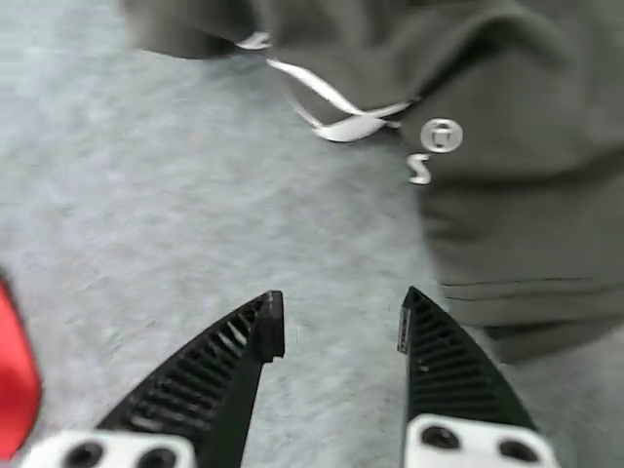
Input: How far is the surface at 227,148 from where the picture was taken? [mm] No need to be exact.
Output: 210 millimetres.
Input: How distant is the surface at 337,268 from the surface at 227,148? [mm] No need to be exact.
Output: 77 millimetres.
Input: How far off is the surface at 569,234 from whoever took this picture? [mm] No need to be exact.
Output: 181 millimetres.
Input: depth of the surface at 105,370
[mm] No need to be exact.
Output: 214 millimetres.
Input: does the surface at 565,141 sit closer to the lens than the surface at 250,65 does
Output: Yes.
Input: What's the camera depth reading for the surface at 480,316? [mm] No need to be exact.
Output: 191 millimetres.
